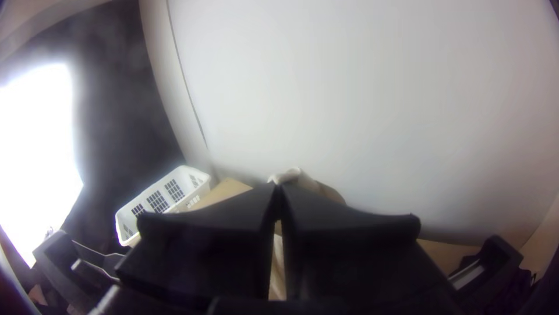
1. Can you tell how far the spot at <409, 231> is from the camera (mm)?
The camera is 36 mm from the spot at <409, 231>.
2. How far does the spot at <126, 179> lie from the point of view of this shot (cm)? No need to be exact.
It's roughly 125 cm from the lens.
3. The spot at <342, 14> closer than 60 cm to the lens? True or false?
true
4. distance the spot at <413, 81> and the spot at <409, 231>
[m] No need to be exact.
I'd say 0.49 m.
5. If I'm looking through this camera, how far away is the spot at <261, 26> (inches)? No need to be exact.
I'd estimate 23 in.
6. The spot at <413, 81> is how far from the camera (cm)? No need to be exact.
I'd say 39 cm.
